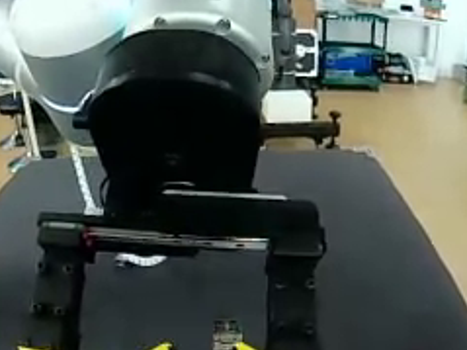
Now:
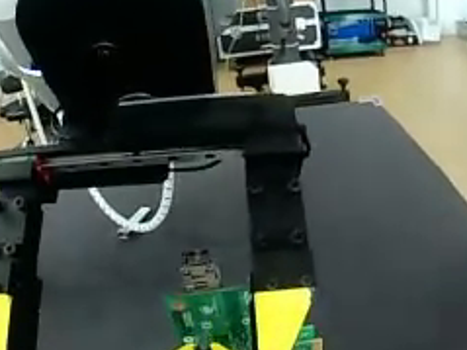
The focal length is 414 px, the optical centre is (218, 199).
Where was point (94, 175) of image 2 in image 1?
[133, 246]
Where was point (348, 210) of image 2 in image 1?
[334, 259]
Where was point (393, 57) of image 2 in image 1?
[387, 94]
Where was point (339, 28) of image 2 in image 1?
[336, 59]
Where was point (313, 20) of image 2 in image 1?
[312, 48]
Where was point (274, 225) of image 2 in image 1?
[290, 314]
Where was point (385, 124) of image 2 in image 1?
[378, 179]
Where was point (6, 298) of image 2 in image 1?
out of view
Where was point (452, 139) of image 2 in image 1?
[435, 183]
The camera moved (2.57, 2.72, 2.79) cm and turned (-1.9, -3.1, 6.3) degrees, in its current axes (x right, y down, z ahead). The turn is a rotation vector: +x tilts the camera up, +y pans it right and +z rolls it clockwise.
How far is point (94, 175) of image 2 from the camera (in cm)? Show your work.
Match in image 1: (133, 246)
Lens distortion: small
Corrected for the turn = (133, 246) rotated by (1.9, 3.1, -6.3) degrees = (161, 239)
Parallax in x = 161 - 94 = 67 px
Pixels from centre = 161 - 218 = -57 px
Depth = (focal length · move right - pixels from centre · move ahead) / parallax = (414 · 2.57 - (-57) · 2.79) / 67 = (1063.98 - (-159.03)) / 67 = 1223.01 / 67 = 18.3 cm
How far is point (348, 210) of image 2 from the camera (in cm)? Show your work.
Match in image 1: (334, 259)
Lens distortion: too large to triangulate
Depth by eye ≈ 44.4 cm
